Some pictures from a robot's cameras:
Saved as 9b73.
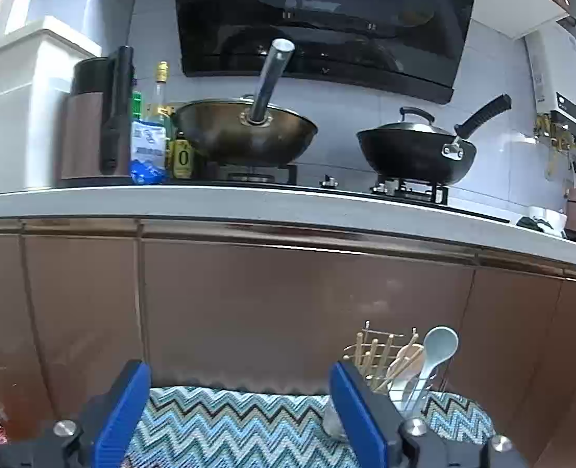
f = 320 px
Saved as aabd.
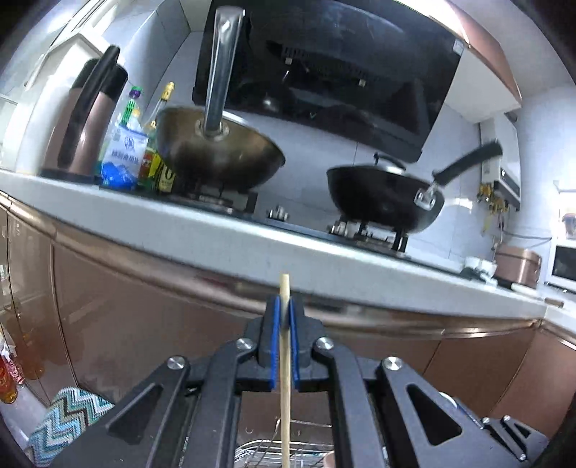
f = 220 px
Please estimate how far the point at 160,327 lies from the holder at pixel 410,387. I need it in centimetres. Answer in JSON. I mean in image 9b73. {"result_cm": 40.9}
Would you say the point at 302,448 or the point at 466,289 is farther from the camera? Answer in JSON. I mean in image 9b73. {"result": "point at 466,289"}
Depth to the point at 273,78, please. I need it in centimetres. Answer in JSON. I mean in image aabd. {"result_cm": 59.1}
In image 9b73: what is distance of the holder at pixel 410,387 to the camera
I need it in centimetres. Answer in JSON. {"result_cm": 39.9}
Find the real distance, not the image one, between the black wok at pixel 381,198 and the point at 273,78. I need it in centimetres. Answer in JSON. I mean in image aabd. {"result_cm": 54.3}
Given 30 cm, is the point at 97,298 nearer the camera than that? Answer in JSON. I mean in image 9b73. {"result": false}
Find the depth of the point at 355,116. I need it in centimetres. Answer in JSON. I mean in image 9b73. {"result_cm": 101.3}
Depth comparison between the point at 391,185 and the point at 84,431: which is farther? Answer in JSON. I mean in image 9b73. {"result": "point at 391,185"}
